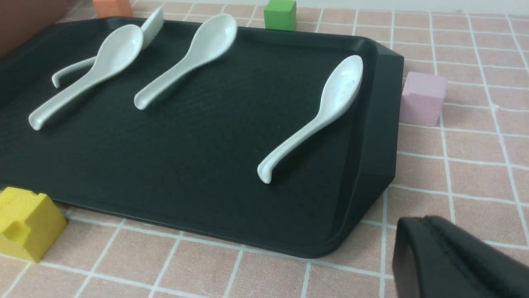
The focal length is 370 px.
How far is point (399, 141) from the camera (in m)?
0.351
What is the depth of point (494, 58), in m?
0.447
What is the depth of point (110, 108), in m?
0.403
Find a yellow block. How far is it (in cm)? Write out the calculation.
Position in the image: (24, 223)
Opposite edges: (22, 259), (36, 193)
Size in the image = √((36 − 22)² + (259 − 193)²) = 67 px
Physical size ≈ 5.0 cm
Distance = focal length × physical size / size in the image = 370 × 5.0 / 67 = 27.6 cm
